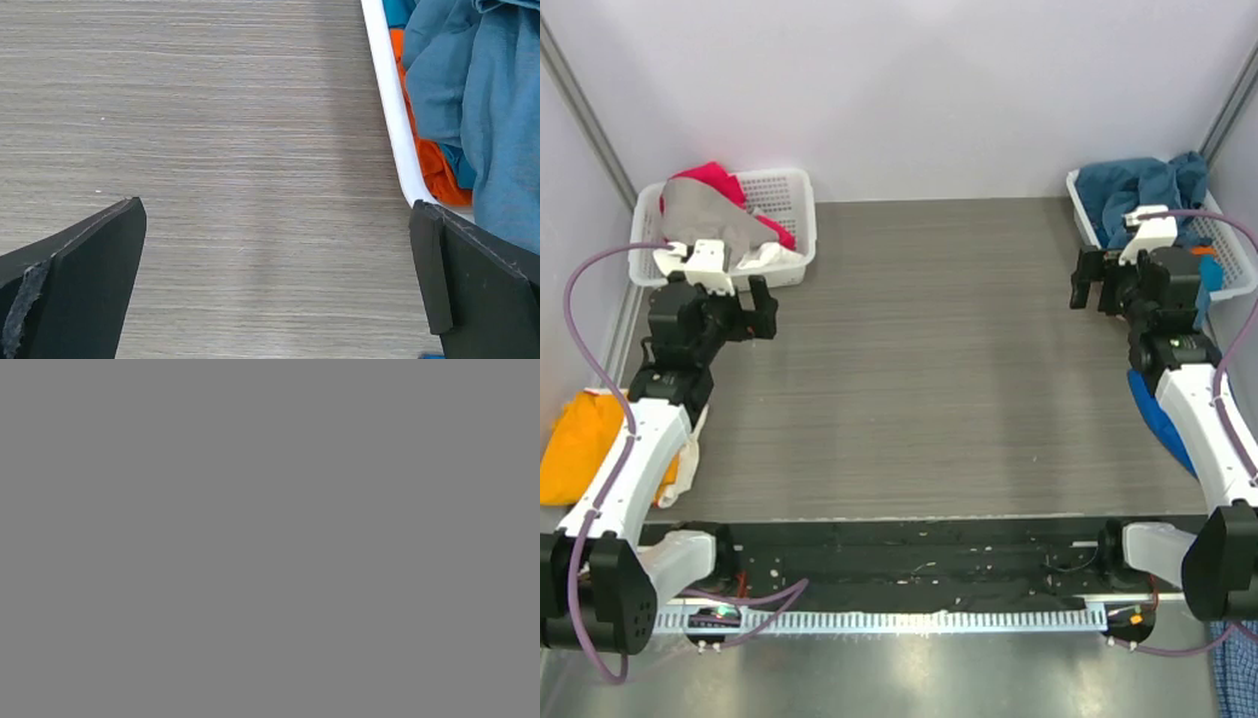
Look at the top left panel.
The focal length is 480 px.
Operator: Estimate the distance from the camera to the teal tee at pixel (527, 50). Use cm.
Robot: It's about 25.8 cm away.
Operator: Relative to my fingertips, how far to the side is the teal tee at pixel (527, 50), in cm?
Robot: Something like 13.4 cm right.
